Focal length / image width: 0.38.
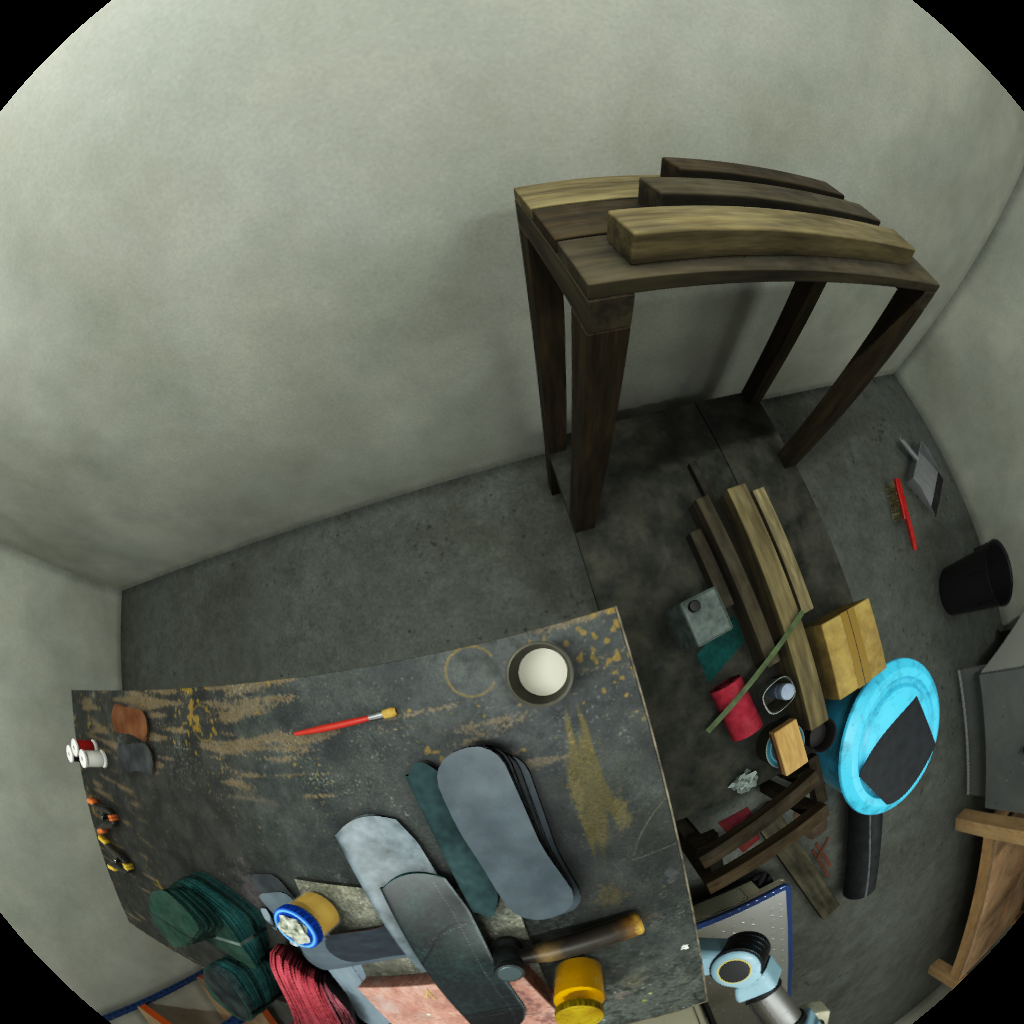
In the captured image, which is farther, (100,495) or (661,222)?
(100,495)

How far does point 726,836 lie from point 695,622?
18.12 inches

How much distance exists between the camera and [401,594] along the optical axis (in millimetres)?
1087

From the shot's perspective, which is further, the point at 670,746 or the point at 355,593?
the point at 355,593

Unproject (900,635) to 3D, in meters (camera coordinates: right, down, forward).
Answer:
(1.299, 0.413, 0.799)

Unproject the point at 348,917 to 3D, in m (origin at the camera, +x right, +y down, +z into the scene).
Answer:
(-0.220, 0.546, 0.288)

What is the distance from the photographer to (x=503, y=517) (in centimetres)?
113.7

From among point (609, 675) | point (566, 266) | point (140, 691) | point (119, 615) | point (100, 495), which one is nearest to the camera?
point (566, 266)

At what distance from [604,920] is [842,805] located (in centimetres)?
105.6

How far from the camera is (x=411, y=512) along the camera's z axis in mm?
1181

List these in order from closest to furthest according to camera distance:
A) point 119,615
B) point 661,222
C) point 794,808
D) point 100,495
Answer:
point 661,222
point 794,808
point 100,495
point 119,615

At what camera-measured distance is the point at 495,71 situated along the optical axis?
266mm

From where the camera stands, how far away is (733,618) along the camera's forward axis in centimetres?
72.3

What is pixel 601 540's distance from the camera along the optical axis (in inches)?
32.62

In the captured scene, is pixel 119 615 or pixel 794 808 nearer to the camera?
pixel 794 808

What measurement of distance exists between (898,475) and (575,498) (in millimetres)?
1432

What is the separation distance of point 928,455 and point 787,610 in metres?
1.330

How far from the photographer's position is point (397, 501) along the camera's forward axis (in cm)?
120.2

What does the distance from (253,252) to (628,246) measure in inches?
21.18

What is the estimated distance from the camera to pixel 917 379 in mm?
1021

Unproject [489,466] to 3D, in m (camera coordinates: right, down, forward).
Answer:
(-0.069, -0.139, 1.190)

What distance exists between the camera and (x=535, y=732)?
15.22 inches

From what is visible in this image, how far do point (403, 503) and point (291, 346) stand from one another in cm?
66.2
